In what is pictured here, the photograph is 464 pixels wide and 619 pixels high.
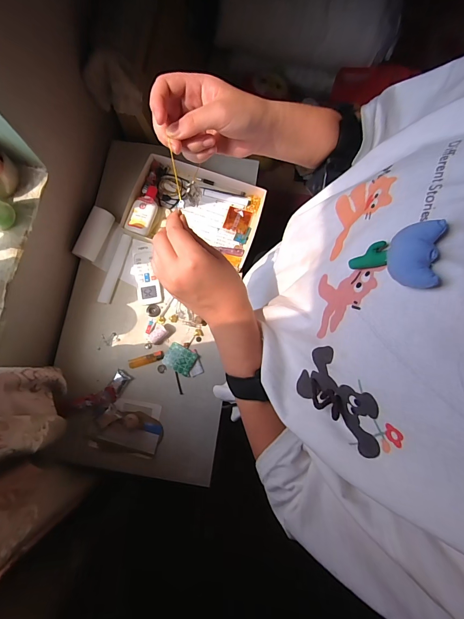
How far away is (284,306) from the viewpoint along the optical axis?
13.83 inches

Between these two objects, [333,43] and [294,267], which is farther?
[333,43]

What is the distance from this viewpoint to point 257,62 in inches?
39.80

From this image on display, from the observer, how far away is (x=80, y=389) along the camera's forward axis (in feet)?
2.21

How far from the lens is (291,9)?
2.938 feet

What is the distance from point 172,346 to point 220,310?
42.8 centimetres

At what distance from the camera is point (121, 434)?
67.6cm

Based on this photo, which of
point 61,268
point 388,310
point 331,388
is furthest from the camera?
point 61,268

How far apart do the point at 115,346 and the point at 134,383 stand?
3.69 inches

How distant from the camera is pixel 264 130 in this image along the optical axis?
0.32 m

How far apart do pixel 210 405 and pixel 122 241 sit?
441mm

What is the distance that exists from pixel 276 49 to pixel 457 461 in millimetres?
1198

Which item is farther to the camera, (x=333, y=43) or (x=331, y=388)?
(x=333, y=43)

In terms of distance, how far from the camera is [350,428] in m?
0.26

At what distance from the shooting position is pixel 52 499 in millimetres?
510

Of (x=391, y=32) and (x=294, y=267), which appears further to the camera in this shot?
(x=391, y=32)

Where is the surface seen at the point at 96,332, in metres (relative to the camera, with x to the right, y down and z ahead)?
(-0.318, 0.054, 0.713)

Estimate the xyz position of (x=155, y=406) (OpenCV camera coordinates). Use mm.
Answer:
(-175, 218, 700)

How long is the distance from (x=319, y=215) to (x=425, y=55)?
200.3 centimetres

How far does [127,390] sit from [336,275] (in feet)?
1.86

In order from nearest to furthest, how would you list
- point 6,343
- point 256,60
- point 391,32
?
point 6,343
point 391,32
point 256,60

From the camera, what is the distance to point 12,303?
54.3 centimetres

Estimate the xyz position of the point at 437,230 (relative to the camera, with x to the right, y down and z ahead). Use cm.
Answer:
(13.0, -5.0, 20.6)
